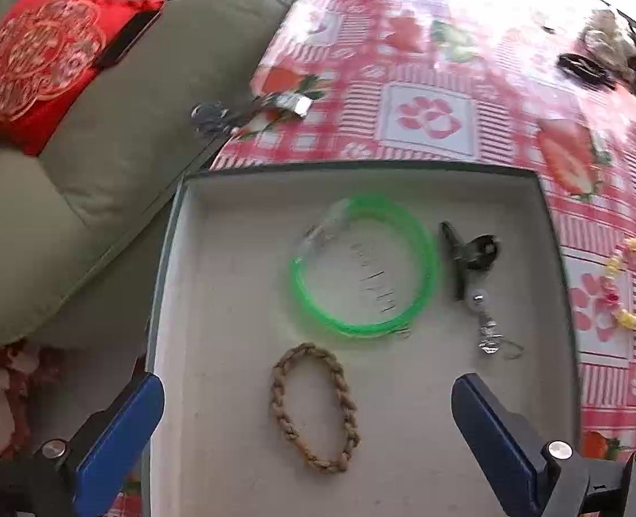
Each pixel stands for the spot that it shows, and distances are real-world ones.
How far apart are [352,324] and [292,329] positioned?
0.105 ft

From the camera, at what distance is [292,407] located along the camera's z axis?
166 mm

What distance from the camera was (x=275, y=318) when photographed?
18.4cm

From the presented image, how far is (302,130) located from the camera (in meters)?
0.25

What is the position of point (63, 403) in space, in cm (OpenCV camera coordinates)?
(-69.1, 38.7, 69.9)

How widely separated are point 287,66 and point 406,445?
0.30m

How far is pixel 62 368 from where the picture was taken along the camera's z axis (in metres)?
0.73

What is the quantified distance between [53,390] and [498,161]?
107.9cm

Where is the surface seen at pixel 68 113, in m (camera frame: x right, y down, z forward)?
(-0.443, -0.269, 0.468)

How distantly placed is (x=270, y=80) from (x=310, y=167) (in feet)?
0.43

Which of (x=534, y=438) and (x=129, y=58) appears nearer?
(x=534, y=438)

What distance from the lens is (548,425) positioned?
14.2cm

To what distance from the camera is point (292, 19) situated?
285mm

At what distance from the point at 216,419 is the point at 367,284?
110 millimetres

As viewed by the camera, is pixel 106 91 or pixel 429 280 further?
pixel 106 91

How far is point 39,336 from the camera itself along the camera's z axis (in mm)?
383

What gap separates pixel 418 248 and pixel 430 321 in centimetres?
4.1

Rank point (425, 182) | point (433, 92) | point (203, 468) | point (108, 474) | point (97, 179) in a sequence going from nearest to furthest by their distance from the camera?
point (108, 474) → point (203, 468) → point (425, 182) → point (433, 92) → point (97, 179)

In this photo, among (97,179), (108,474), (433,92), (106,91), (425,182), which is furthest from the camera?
(106,91)

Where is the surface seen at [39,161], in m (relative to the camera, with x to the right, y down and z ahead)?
(-0.492, -0.181, 0.456)

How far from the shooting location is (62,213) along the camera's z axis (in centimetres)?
37.4

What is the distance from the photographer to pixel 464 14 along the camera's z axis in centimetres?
30.0

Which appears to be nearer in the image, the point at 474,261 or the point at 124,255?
the point at 474,261
